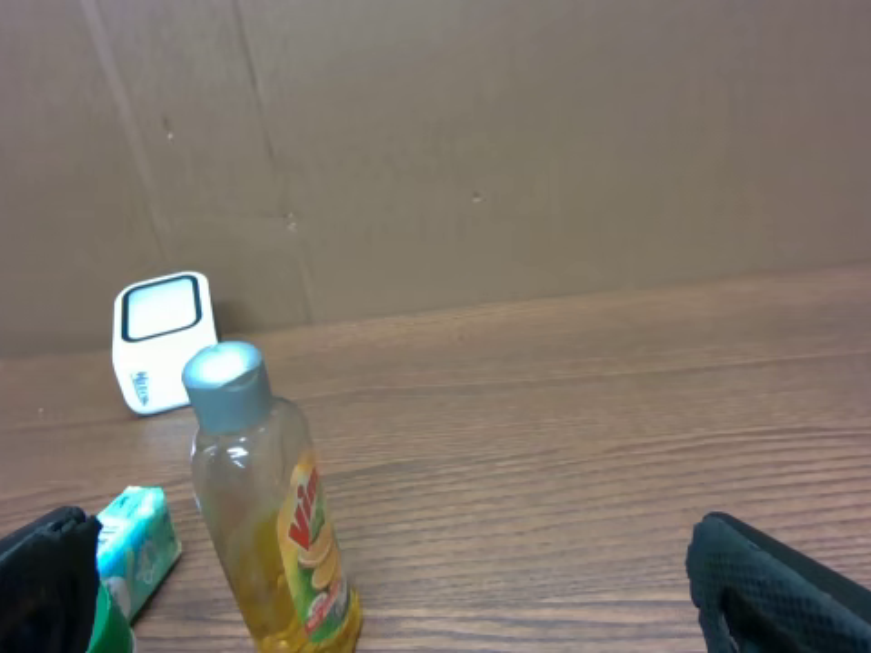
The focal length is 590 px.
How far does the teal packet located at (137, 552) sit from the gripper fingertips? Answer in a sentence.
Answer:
That's about 285 millimetres.
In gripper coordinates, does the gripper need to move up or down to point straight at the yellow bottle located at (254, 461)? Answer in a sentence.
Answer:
Shift down.
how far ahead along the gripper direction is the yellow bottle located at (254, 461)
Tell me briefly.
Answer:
Approx. 113 millimetres.
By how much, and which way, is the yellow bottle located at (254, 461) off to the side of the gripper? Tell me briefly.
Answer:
60 millimetres left.
